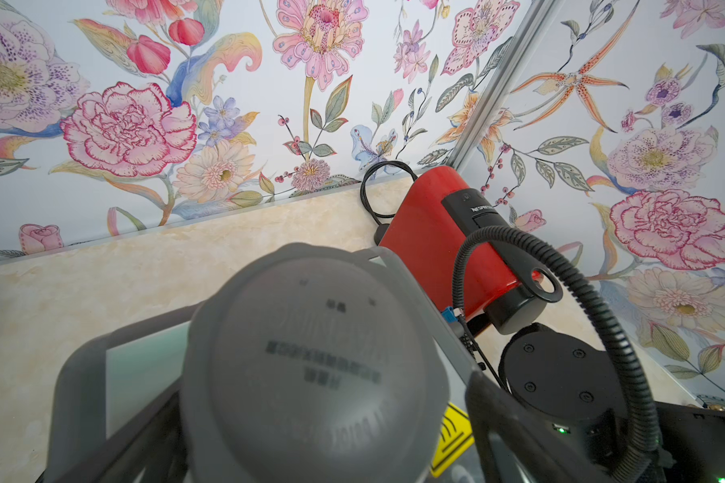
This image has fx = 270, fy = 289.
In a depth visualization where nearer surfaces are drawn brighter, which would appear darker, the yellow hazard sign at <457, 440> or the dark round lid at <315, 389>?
The yellow hazard sign.

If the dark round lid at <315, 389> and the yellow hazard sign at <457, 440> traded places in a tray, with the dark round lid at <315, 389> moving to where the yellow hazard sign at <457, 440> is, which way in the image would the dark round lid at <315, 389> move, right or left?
Right.

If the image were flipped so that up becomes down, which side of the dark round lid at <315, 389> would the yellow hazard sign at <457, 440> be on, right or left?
Right.

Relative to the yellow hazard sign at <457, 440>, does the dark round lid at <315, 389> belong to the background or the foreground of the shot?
The foreground.

